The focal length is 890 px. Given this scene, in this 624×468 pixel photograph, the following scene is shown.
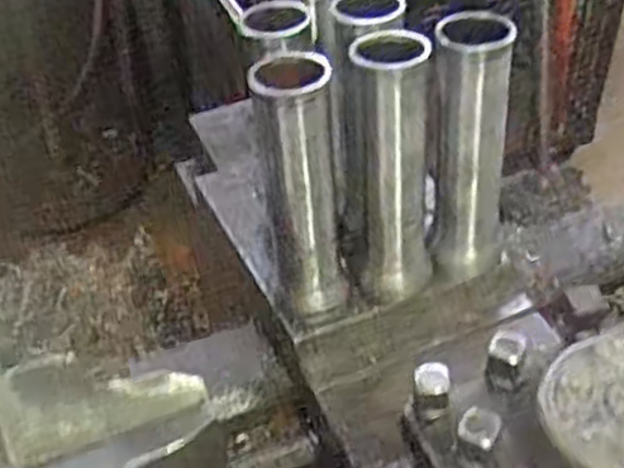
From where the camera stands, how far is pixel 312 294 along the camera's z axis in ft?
2.10

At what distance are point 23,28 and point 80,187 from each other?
1.363 ft

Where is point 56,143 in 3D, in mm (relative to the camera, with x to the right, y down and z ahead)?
(-656, -232, 2290)

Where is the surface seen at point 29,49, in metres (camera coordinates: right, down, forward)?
(-0.708, -0.462, 2.247)

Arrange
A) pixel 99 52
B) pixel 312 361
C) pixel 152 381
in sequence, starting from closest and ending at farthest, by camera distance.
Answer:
1. pixel 152 381
2. pixel 312 361
3. pixel 99 52

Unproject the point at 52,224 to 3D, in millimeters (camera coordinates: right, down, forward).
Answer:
(-677, -25, 2322)

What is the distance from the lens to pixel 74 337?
1339 millimetres

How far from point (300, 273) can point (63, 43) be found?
5.840 ft

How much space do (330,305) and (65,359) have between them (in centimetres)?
23.8

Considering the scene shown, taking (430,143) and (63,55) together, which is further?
(63,55)

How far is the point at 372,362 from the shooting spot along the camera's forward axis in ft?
2.14

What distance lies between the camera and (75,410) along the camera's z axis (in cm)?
45.7

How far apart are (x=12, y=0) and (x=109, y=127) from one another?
1.261 feet

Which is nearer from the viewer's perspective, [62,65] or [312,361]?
[312,361]

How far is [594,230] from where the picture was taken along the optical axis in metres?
0.77

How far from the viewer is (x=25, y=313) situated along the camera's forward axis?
1331mm

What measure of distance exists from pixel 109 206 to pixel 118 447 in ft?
6.22

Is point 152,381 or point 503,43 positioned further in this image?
point 503,43

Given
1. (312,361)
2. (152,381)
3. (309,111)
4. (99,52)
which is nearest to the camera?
(152,381)

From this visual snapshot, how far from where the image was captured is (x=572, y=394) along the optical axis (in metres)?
0.39

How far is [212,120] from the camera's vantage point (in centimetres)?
86.3

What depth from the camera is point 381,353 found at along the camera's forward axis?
0.66 meters

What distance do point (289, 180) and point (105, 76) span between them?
1756mm
